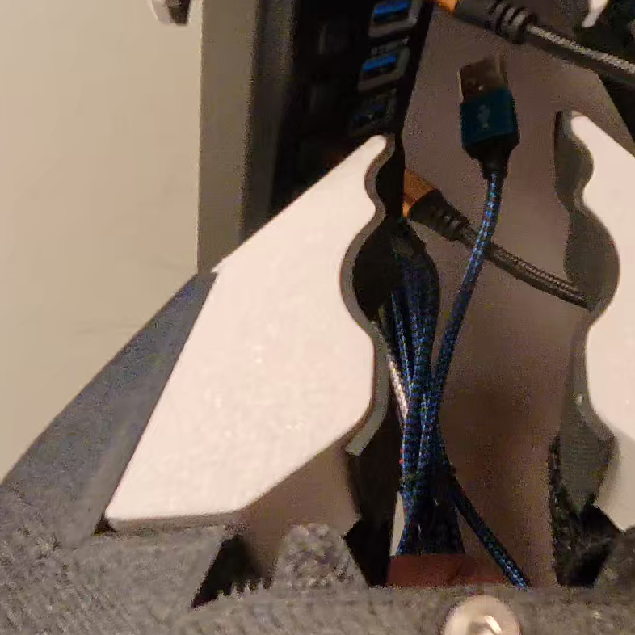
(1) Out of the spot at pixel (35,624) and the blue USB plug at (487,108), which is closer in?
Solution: That's the spot at pixel (35,624).
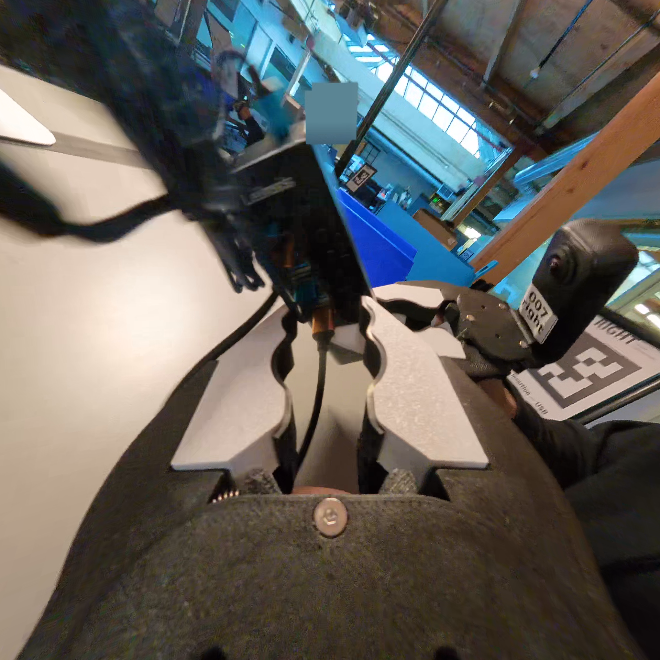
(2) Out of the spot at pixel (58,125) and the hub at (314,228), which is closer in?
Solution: That's the hub at (314,228).
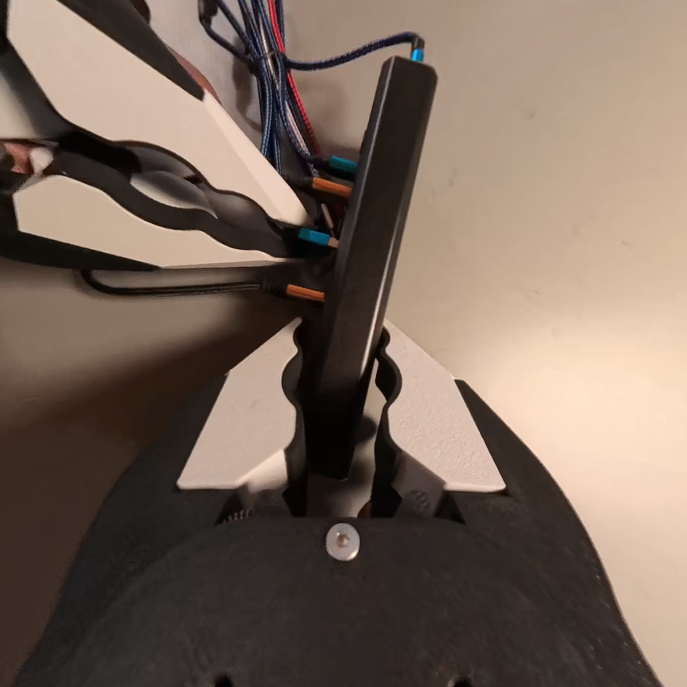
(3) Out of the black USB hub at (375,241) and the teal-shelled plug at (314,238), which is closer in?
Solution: That's the black USB hub.
